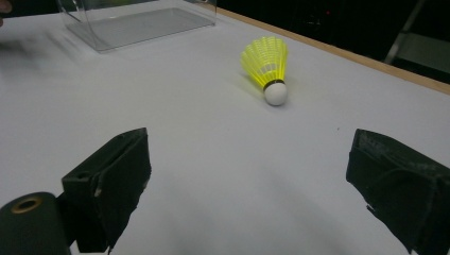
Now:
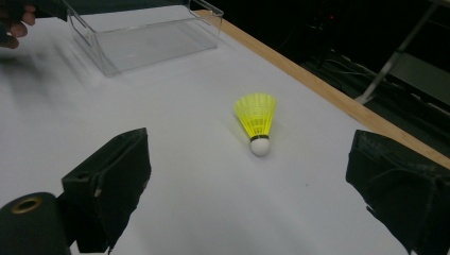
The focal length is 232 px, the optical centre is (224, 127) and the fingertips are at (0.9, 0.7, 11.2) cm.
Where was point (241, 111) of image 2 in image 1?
[249, 60]
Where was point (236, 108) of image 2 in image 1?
[243, 61]
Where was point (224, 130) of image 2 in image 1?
[232, 87]
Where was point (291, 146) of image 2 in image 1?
[311, 95]
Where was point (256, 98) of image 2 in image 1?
[264, 42]
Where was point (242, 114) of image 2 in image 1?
[251, 63]
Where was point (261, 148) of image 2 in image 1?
[278, 93]
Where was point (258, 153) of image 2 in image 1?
[274, 102]
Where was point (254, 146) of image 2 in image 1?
[269, 93]
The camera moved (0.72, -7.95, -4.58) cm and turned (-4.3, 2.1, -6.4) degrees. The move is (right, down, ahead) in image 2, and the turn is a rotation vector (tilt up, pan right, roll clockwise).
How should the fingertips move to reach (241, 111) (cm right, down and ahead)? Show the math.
Match in image 1: (249, 60)
Lens distortion: small
Without the rotation = (249, 60) rotated by (4.3, -2.1, 6.4) degrees = (249, 44)
Shift in y = 44 - 111 = -67 px
Pixels from centre = 44 - 127 = -83 px
Depth = (focal length × move down - pixels from centre × move ahead) / shift = (232 × (-7.95) - (-83) × (-4.58)) / (-67) = (-1844.4 - 380.14) / (-67) = -2224.54 / (-67) = 33.2 cm
Right of the camera = (x - centre x) × depth / focal length = (241 - 224) × 33.2 / 232 = 2.4 cm
Down from the camera = (y - centre y) × depth / focal length = (111 - 127) × 33.2 / 232 = -2.3 cm
Offset = (right, down, depth) - fingertips = (2.4, -2.3, 33.2) - (0.9, 0.7, 11.2) = (1.5, -3.0, 22.0) cm
Between the fingers? no
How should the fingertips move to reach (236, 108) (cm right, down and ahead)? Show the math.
Match in image 1: (243, 61)
Lens distortion: small
Without the rotation = (243, 61) rotated by (4.3, -2.1, 6.4) degrees = (243, 44)
Shift in y = 44 - 108 = -64 px
Pixels from centre = 44 - 127 = -83 px
Depth = (focal length × move down - pixels from centre × move ahead) / shift = (232 × (-7.95) - (-83) × (-4.58)) / (-64) = (-1844.4 - 380.14) / (-64) = -2224.54 / (-64) = 34.8 cm
Right of the camera ≈ 1.7 cm
Down from the camera ≈ -2.7 cm
Offset = (right, down, depth) - fingertips = (1.7, -2.7, 34.8) - (0.9, 0.7, 11.2) = (0.8, -3.4, 23.6) cm
Between the fingers? no
